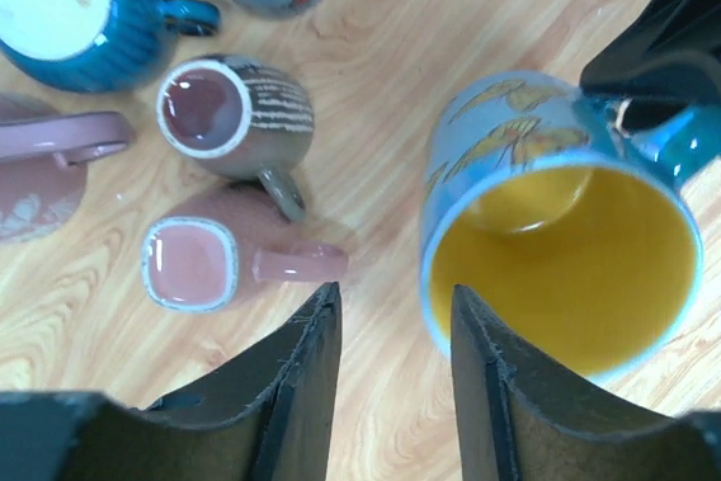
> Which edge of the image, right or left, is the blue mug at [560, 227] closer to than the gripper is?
right
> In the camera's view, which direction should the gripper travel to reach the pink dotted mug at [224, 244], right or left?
left
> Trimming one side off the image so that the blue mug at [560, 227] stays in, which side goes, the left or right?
left
